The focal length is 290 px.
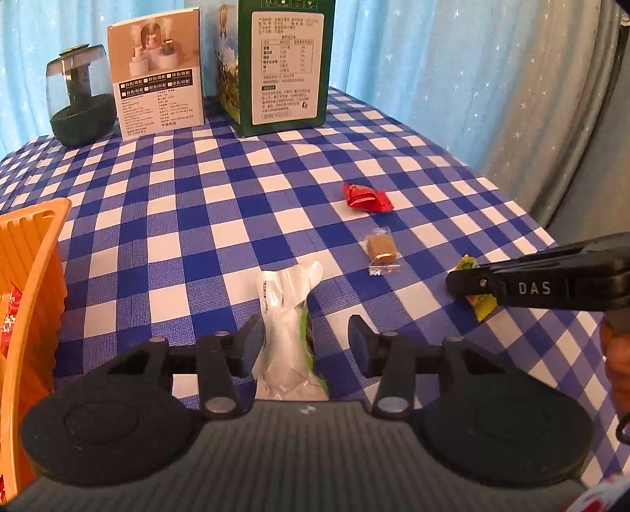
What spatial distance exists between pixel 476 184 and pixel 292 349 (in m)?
0.327

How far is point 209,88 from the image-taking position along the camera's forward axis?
1.545 ft

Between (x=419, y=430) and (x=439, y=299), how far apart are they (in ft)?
0.550

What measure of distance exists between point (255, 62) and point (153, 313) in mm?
293

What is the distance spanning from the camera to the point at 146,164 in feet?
0.993

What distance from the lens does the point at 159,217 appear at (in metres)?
0.238

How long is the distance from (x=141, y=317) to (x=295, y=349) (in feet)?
0.363

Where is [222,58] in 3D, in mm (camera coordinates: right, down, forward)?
(-118, -265, 336)

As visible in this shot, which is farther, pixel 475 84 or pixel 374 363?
pixel 475 84

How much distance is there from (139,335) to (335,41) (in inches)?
26.26

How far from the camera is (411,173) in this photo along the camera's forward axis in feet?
1.057

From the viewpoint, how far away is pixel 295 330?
0.142m

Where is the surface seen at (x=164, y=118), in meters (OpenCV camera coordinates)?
(-0.208, -0.191, 0.363)

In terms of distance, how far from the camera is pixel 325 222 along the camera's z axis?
0.251m

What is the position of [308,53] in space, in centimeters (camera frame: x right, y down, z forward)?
(0.1, -24.6, 31.1)

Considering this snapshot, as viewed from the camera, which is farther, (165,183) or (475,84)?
(475,84)

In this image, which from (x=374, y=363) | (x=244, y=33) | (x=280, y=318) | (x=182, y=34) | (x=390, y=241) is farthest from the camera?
(x=182, y=34)

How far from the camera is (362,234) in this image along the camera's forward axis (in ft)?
0.803

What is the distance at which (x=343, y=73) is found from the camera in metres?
0.613

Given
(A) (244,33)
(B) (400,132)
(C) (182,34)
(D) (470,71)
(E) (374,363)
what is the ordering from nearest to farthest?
(E) (374,363) → (A) (244,33) → (C) (182,34) → (B) (400,132) → (D) (470,71)

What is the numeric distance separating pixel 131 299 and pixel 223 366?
0.144 meters

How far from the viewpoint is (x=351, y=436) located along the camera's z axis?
5.0cm

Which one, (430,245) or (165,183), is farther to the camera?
(165,183)
